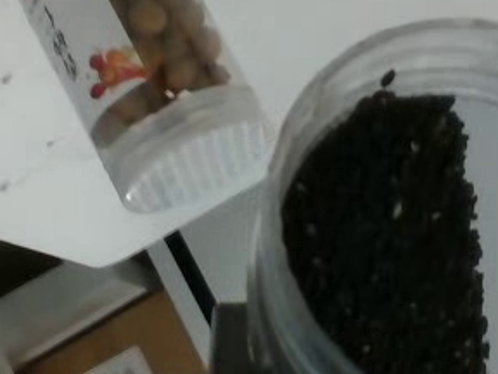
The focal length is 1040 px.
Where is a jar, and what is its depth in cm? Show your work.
Position in the image: (165, 103)
Edge pixels: (57, 75), (201, 0)
Size in the image = √((201 − 57)² + (75 − 0)²) = 162 px
Physical size ≈ 6.2 cm
Depth = focal length × physical size / size in the image = 1040 × 6.2 / 162 = 39.8 cm
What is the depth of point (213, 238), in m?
1.20
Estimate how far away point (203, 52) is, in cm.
38.4
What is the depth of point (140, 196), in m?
0.39
